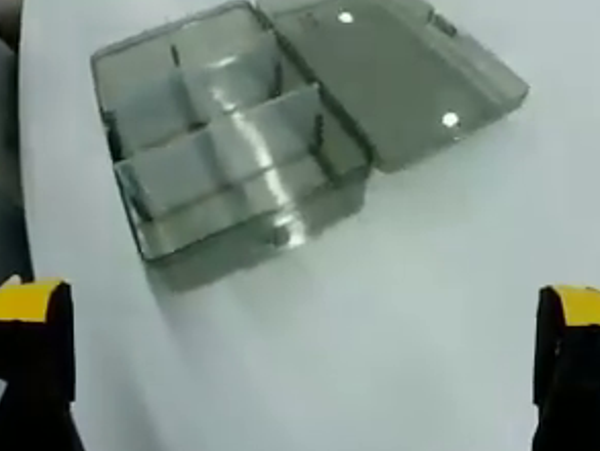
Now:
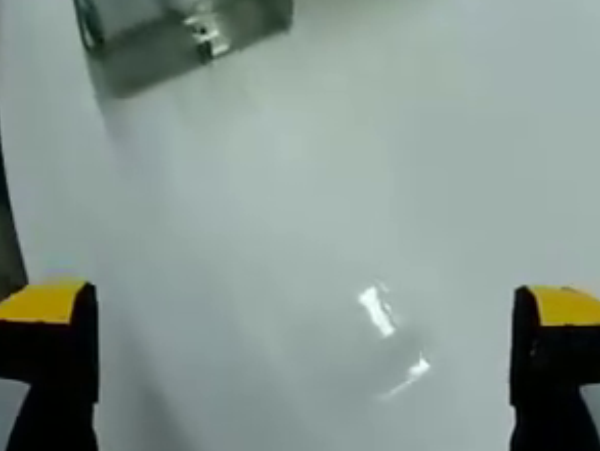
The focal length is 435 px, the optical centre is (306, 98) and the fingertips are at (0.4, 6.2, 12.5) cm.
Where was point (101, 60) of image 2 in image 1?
[156, 262]
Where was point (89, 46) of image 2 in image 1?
[138, 233]
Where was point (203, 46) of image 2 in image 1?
[268, 239]
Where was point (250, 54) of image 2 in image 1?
[320, 242]
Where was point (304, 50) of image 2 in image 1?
[376, 232]
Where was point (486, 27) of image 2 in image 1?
[560, 184]
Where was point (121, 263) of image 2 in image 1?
out of view
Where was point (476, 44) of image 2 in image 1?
[551, 206]
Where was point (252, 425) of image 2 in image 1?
out of view
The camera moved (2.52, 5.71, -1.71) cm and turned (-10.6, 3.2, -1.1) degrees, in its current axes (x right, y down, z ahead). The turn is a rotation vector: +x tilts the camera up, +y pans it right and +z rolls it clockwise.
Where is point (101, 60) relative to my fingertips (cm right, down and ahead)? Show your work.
Same point in image 1: (156, 262)
Lens distortion: too large to triangulate
Depth ≈ 19.1 cm
Right of the camera ≈ -9.8 cm
Down from the camera ≈ -1.8 cm
From the fingertips = (right, down, depth) − fingertips = (-9.8, -1.8, 19.1) − (0.4, 6.2, 12.5) = (-10.2, -8.0, 6.6) cm
Is that point where the fingertips would close? no
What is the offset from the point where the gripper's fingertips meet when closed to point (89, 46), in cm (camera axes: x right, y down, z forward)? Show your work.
Same point in image 1: (138, 233)
Lens distortion: too large to triangulate
Depth ≈ 18.6 cm
Right of the camera ≈ -10.3 cm
Down from the camera ≈ -2.5 cm
From the fingertips = (right, down, depth) − fingertips = (-10.3, -2.5, 18.6) − (0.4, 6.2, 12.5) = (-10.7, -8.7, 6.1) cm
Is that point where the fingertips would close? no
